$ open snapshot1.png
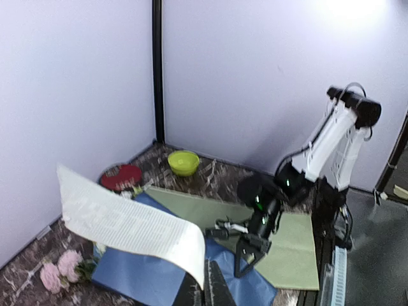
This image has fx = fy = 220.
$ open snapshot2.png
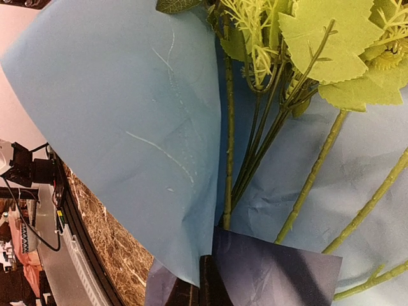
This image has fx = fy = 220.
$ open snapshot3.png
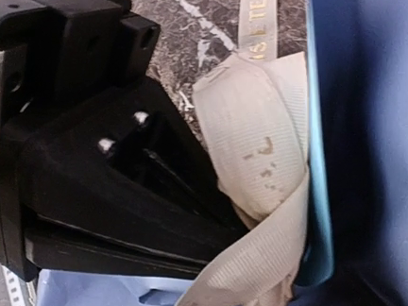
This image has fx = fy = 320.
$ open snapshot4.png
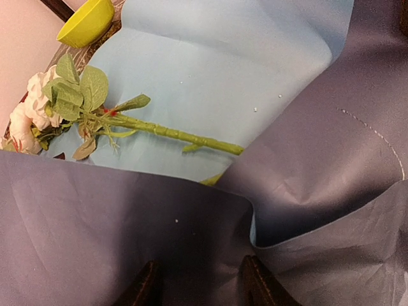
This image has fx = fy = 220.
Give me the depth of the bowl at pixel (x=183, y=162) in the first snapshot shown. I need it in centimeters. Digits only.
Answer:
84.3
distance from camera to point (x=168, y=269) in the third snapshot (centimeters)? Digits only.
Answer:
9.3
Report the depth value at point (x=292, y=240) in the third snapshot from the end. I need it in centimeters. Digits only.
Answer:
13.2
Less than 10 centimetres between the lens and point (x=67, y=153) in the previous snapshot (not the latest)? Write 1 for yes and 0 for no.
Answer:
1
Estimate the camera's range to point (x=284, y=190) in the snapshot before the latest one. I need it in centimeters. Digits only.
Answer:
8.7
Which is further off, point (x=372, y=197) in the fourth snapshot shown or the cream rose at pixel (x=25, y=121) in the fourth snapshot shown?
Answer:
cream rose at pixel (x=25, y=121) in the fourth snapshot shown
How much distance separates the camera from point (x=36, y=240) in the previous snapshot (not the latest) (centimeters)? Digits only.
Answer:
8.7
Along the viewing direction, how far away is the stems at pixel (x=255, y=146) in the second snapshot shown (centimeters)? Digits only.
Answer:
14.4
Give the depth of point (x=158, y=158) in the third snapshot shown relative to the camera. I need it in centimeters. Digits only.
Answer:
11.8
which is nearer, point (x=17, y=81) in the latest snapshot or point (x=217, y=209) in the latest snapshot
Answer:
point (x=217, y=209) in the latest snapshot
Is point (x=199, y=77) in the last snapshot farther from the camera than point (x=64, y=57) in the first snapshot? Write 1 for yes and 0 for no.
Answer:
0
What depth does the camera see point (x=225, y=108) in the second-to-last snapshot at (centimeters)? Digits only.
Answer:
9.1
